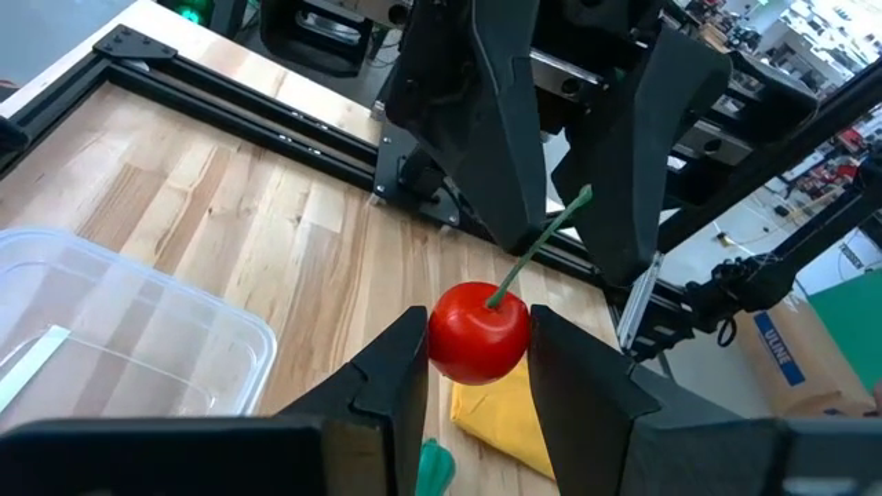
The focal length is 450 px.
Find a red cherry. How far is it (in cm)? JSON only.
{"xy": [478, 335], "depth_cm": 9.6}
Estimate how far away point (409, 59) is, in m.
0.133
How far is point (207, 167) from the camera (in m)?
0.469
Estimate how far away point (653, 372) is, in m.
0.071
